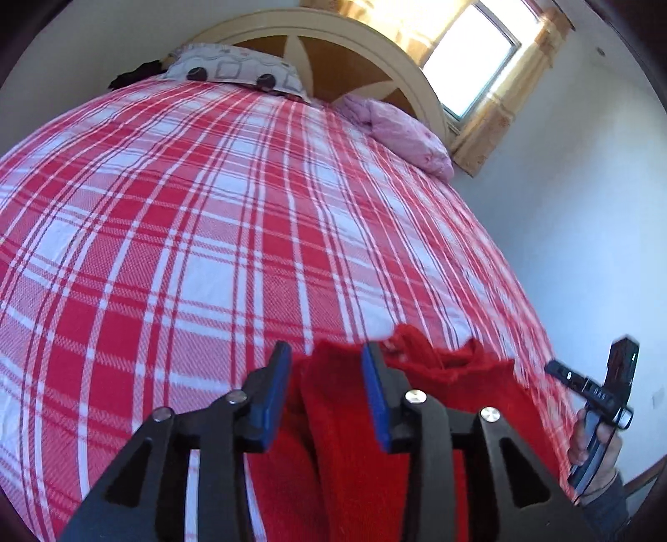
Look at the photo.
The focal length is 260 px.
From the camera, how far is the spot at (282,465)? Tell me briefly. Looks like 127 millimeters.
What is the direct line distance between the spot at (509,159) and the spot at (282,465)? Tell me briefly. Approximately 2253 millimeters.
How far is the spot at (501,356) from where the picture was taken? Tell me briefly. Around 349 millimeters.
